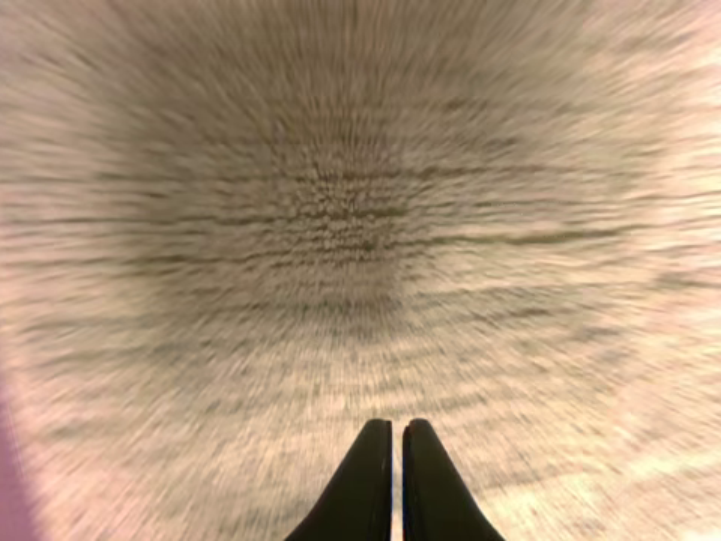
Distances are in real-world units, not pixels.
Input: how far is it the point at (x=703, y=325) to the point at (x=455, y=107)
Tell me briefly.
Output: Around 86 mm.
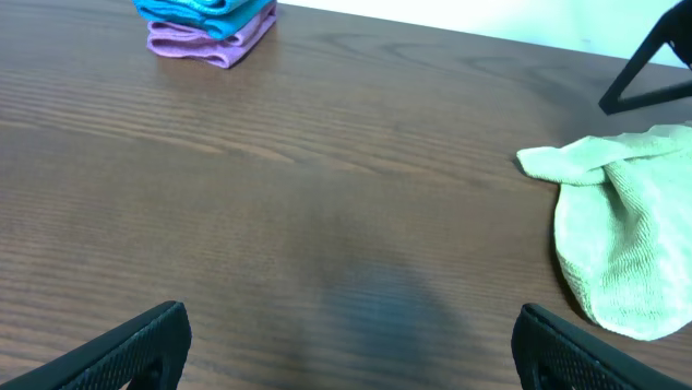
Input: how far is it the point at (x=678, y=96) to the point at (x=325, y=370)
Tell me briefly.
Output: Around 311 mm.
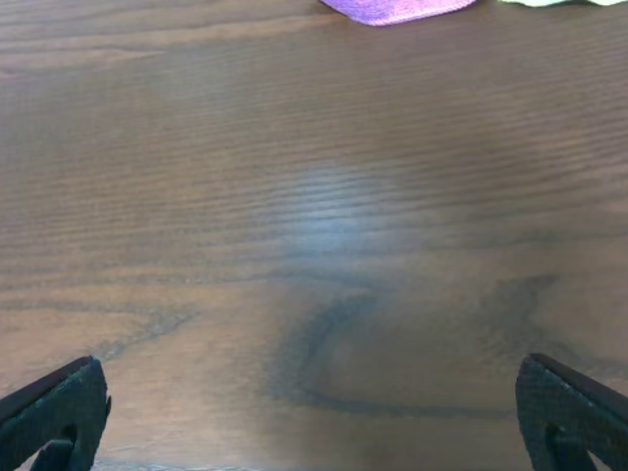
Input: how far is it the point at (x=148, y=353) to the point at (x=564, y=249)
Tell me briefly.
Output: Around 191 mm.
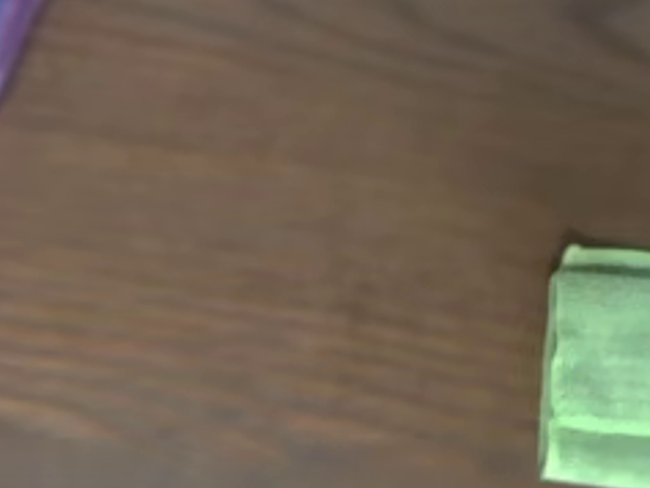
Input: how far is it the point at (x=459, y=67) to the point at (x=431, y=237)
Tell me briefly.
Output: Around 97 mm.
